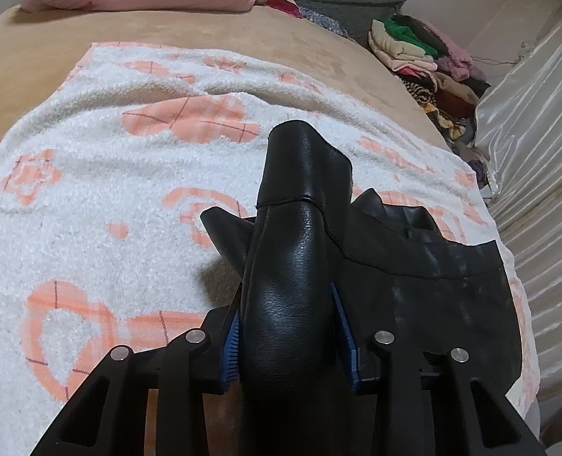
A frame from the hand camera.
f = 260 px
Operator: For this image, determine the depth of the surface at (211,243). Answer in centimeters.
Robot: around 18.5cm
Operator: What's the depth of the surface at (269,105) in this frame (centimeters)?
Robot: around 31.4cm
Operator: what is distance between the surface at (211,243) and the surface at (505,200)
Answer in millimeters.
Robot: around 1847mm
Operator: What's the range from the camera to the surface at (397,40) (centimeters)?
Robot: around 116.6cm
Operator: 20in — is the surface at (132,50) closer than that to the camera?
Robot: yes
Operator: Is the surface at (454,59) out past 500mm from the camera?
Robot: yes
